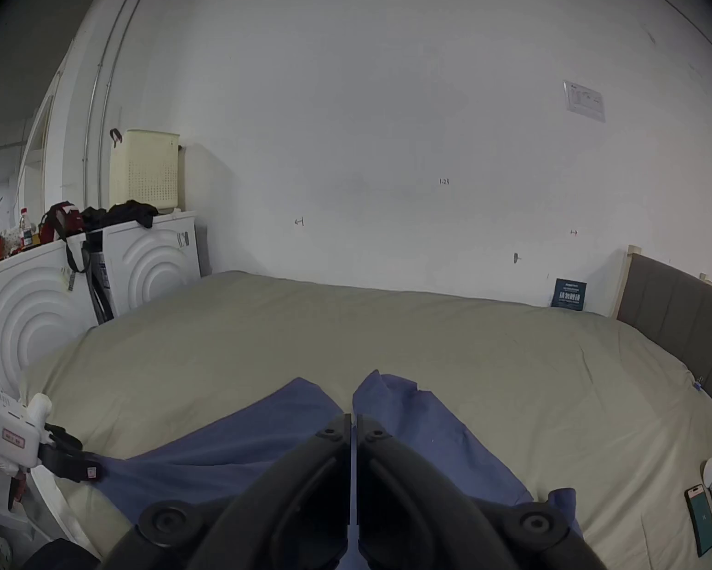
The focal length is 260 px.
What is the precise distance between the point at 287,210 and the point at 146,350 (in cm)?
87.4

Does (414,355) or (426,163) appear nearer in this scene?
(414,355)

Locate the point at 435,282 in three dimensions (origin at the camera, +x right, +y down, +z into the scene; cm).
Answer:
(34.4, -1.2, 110.3)

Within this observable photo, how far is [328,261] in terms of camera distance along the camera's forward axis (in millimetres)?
1210

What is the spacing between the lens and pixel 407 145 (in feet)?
3.21

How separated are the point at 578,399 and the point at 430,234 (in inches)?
32.50

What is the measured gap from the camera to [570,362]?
0.51 m

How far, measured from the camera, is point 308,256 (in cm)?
122.9

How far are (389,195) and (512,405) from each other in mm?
906

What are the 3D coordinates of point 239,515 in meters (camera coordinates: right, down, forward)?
(-0.027, 0.053, 0.040)

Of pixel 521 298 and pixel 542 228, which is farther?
pixel 521 298

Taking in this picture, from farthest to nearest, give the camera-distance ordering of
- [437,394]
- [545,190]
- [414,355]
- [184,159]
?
[184,159] → [545,190] → [414,355] → [437,394]

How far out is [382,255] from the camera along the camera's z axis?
1.14 m

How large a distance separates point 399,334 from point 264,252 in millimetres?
899

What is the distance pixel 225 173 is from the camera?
1.23 metres

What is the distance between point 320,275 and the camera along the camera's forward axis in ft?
4.06

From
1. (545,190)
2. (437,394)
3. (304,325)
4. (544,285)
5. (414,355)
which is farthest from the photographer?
(544,285)

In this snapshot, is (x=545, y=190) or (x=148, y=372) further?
(x=545, y=190)

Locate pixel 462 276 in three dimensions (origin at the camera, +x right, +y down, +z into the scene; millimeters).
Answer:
(456, -41, 1065)

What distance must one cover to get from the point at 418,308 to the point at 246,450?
2.286 feet

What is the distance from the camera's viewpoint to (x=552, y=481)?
23.3 centimetres

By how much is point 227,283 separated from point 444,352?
94.5 cm

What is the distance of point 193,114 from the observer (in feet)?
3.86
